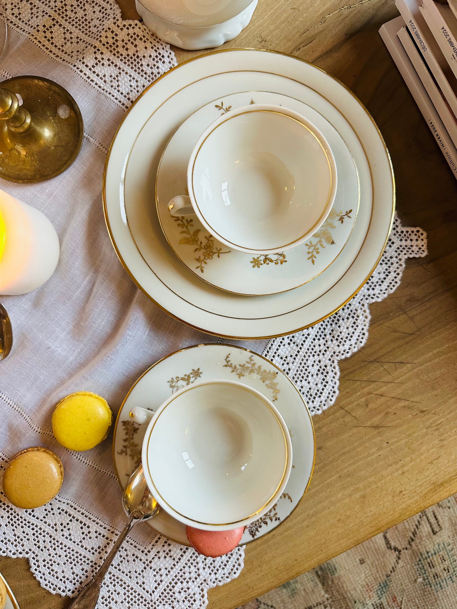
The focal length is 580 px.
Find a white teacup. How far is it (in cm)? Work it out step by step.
Position in the image: (259, 179)
Opposite edges: (168, 209), (332, 156)
Span in pixels = √((332 - 168)² + (209 - 156)²) = 172 px
Real span ≈ 13.3 cm
Depth = focal length × real span / span in pixels = 580 × 13.3 / 172 = 44.8 cm
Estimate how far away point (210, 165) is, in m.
0.446
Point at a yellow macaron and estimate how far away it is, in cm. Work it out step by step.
Position in the image: (82, 421)
Opposite edges: (58, 441), (105, 399)
Span in pixels = √((105 - 58)² + (441 - 399)²) = 63 px
Real span ≈ 5.2 cm
Depth = focal length × real span / span in pixels = 580 × 5.2 / 63 = 47.9 cm
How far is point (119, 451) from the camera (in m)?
0.472
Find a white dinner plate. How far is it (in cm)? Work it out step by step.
Position in the image: (145, 223)
Opposite edges: (135, 103), (352, 293)
Span in pixels = √((352 - 135)² + (293 - 103)²) = 288 px
Real span ≈ 22.2 cm
Depth = focal length × real span / span in pixels = 580 × 22.2 / 288 = 44.7 cm
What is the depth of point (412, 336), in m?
0.519
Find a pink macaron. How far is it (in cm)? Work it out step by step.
Position in the image: (214, 541)
Opposite edges: (189, 541), (240, 540)
Span in pixels = √((240 - 189)² + (541 - 540)²) = 51 px
Real span ≈ 4.0 cm
Depth = focal length × real span / span in pixels = 580 × 4.0 / 51 = 45.5 cm
